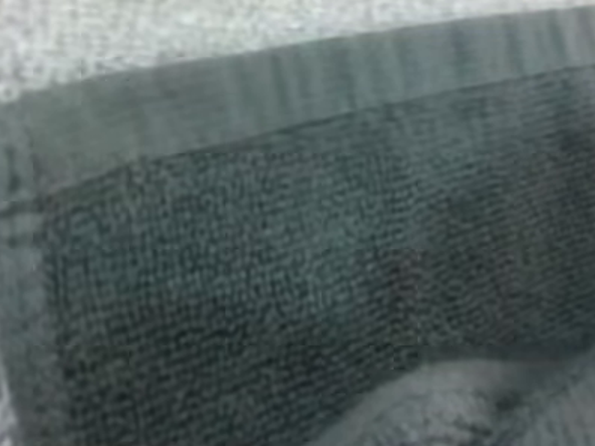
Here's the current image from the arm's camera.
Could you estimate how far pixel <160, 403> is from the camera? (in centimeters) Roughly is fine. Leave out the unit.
10

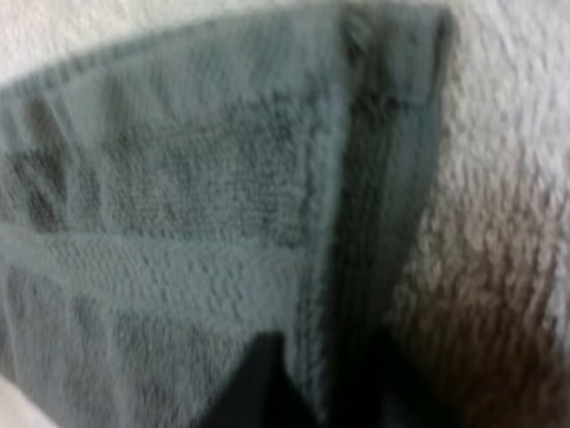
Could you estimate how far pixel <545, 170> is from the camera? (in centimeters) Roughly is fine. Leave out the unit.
8

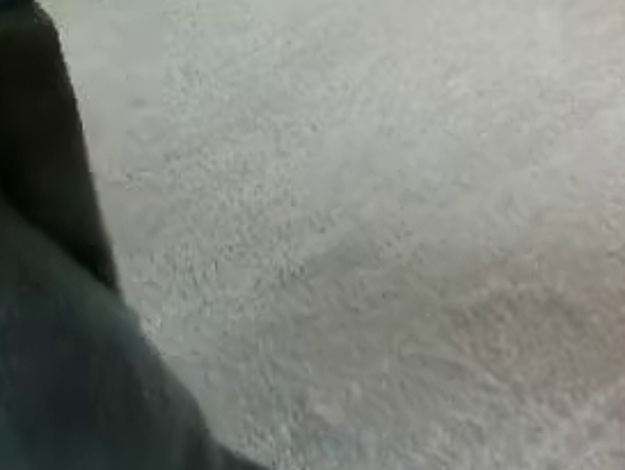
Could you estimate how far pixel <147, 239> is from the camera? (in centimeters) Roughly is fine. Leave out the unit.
54

